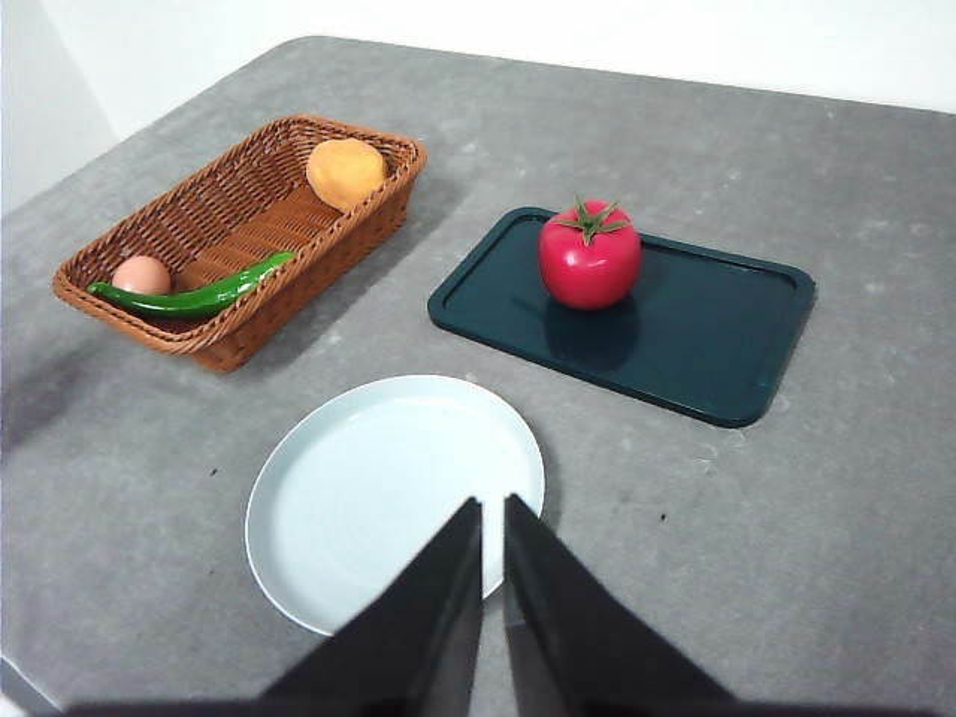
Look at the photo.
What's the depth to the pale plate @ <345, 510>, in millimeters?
The depth is 423 mm.
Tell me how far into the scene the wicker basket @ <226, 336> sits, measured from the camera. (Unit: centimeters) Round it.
Depth: 49 cm.
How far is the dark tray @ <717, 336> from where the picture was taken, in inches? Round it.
Approximately 19 in.
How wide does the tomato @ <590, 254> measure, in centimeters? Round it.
Maybe 7 cm.
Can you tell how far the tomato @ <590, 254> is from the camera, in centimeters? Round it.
Depth: 47 cm.
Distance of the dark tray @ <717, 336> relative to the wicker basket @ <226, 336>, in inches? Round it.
Straight line: 14 in.
